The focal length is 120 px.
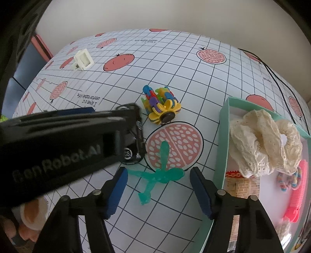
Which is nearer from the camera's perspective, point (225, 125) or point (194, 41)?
point (225, 125)

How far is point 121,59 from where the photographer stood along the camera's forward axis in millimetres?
213

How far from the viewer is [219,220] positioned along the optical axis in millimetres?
49

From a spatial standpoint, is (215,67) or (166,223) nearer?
(166,223)

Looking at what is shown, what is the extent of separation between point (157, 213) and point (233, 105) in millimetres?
154

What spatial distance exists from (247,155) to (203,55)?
8.58 inches

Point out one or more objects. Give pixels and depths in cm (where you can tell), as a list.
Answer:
- black cable (277, 77)
- car (132, 152): 11.5 cm
- teal box (221, 140): 11.9 cm
- pink comb (297, 192)
- multicoloured plastic block toy (160, 106): 11.5 cm

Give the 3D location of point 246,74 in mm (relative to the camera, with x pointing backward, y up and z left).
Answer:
(-168, 127, -179)

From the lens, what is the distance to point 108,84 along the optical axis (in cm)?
18.7

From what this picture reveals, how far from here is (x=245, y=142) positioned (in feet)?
0.290

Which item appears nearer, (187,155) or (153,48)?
(187,155)

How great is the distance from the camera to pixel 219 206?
62 millimetres

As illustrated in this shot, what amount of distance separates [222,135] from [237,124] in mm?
22

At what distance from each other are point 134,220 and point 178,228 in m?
0.050

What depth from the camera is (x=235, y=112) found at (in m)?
0.131

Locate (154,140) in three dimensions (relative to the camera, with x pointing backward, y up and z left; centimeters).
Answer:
(-14.2, -0.3, 0.4)

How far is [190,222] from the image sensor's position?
0.104 metres

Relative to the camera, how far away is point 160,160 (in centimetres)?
13.3
